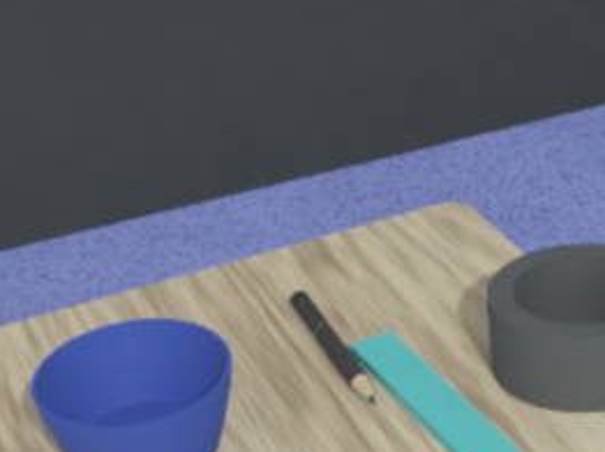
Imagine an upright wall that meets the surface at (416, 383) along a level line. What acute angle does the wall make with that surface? 90 degrees.
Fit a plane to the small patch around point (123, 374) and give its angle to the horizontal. 74 degrees.
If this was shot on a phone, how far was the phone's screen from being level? 63 degrees.
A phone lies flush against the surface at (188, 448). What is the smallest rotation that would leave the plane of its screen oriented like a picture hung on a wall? 16 degrees.
